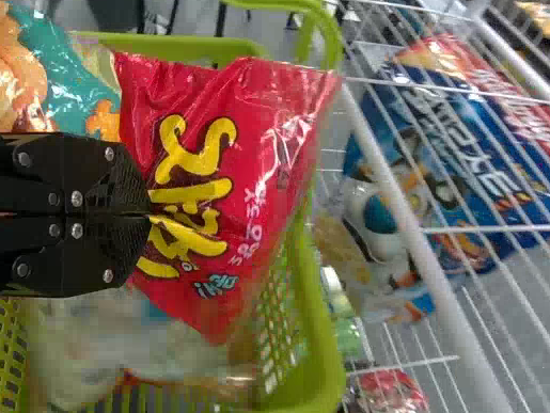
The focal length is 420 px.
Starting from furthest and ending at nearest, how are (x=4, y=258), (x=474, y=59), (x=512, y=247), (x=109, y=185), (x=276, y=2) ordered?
1. (x=474, y=59)
2. (x=512, y=247)
3. (x=276, y=2)
4. (x=109, y=185)
5. (x=4, y=258)

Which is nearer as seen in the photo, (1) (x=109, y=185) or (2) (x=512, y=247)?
(1) (x=109, y=185)

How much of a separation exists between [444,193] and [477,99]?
0.105 meters

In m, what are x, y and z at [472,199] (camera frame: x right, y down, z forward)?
(0.190, -0.007, 0.398)

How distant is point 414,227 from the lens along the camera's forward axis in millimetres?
244

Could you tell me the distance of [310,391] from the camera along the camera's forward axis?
21.6cm

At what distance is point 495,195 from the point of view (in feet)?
1.267

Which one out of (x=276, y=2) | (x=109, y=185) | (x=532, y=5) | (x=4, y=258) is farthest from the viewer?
(x=532, y=5)

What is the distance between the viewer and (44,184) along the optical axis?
4.46 inches

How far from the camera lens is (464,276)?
425 millimetres

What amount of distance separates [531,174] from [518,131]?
0.159ft

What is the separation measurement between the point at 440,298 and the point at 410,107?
0.962 feet

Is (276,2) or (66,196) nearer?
(66,196)

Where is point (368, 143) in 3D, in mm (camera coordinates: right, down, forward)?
(68, -45, 301)

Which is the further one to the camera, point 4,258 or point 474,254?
point 474,254

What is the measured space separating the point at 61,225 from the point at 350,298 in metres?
0.443

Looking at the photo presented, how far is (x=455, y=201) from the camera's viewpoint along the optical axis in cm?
40.9

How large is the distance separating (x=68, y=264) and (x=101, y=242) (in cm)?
1.5

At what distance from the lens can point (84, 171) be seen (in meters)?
0.128

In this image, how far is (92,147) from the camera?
0.130 m

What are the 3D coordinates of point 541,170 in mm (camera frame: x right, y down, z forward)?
(254, -35, 389)

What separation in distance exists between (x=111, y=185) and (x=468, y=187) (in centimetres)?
35.6

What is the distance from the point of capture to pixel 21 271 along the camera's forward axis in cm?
10.9
